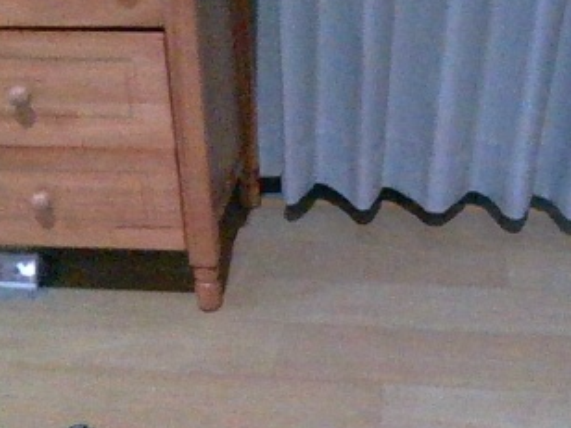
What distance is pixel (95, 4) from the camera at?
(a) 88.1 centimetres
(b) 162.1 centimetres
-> a
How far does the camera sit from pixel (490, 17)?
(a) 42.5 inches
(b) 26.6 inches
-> a
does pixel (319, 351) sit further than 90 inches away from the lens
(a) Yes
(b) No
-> b
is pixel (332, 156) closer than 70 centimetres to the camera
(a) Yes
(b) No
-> b
